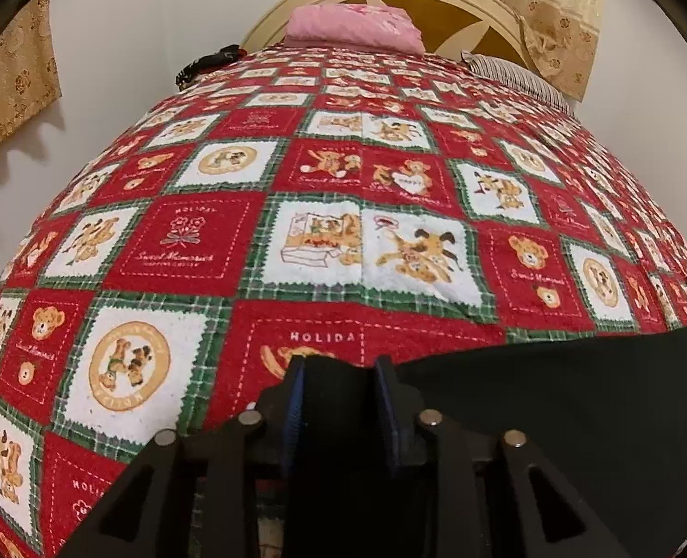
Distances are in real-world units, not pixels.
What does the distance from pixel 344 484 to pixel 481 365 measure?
80 mm

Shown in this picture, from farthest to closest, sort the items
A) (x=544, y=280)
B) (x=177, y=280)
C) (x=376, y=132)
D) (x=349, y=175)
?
(x=376, y=132)
(x=349, y=175)
(x=544, y=280)
(x=177, y=280)

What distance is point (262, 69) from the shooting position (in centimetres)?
53.2

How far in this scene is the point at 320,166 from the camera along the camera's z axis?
0.23 meters

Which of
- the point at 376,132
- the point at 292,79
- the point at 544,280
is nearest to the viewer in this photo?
the point at 544,280

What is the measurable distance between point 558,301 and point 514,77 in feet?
4.62

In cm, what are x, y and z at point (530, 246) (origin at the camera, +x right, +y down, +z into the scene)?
(14.8, -2.7, 18.9)

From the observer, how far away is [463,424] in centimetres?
9.6

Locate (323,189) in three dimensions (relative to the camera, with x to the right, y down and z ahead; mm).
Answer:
(-15, -68, 206)

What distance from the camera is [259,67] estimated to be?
55.3 cm

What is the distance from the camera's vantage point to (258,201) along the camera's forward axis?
0.631 feet

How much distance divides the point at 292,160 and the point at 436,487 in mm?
245

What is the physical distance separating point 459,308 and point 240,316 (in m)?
0.12

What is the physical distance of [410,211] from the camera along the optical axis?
0.20m

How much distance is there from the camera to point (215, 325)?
0.13 metres

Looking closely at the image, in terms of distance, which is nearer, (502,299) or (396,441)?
(396,441)

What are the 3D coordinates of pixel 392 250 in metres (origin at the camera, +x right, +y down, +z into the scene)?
(0.030, -0.017, 0.172)

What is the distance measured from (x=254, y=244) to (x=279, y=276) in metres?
0.03

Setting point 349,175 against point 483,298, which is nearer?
point 483,298

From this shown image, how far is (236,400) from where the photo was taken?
0.359 ft

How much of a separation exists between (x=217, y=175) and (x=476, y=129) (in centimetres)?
33.7

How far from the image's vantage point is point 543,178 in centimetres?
26.5

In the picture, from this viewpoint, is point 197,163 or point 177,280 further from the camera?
point 197,163
